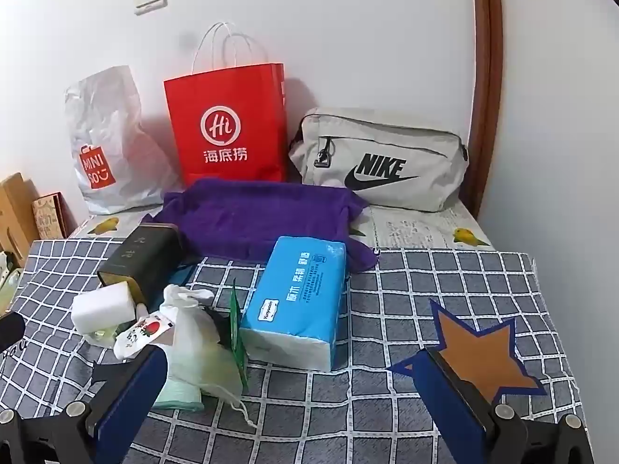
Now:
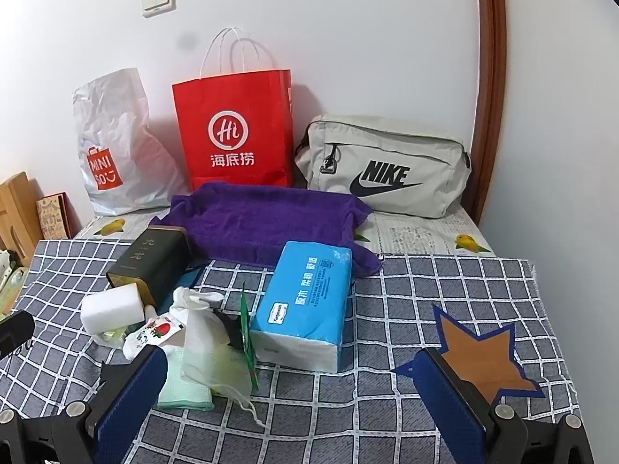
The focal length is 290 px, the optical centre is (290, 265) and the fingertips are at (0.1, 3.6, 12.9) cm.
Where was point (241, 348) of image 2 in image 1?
[230, 346]
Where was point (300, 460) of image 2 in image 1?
[292, 462]
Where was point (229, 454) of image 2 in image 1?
[220, 455]
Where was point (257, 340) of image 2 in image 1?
[248, 338]
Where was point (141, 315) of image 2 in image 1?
[132, 314]
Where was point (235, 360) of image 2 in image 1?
[226, 359]
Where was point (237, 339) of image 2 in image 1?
[227, 338]
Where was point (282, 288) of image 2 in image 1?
[272, 284]
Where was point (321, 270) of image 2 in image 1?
[314, 265]
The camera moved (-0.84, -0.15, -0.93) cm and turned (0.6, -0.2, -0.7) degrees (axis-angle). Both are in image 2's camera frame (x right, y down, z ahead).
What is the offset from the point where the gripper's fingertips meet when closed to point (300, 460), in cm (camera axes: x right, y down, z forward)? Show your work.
In image 1: (292, 462)
Lens distortion: too large to triangulate
Depth by eye ≈ 20.8 cm
Right of the camera ≈ 0.9 cm
Down from the camera ≈ 16.8 cm
Offset = (right, down, depth) − fingertips = (0.9, 16.8, 20.8) − (0.1, 3.6, 12.9) = (0.8, 13.2, 7.9) cm
If I closed now, would that point be between the fingertips? no
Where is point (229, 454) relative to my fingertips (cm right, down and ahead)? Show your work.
In image 1: (220, 455)
Lens distortion: too large to triangulate
Depth by eye ≈ 22.4 cm
Right of the camera ≈ -5.6 cm
Down from the camera ≈ 17.6 cm
Offset = (right, down, depth) − fingertips = (-5.6, 17.6, 22.4) − (0.1, 3.6, 12.9) = (-5.7, 14.0, 9.5) cm
If I closed now, would that point be between the fingertips? no
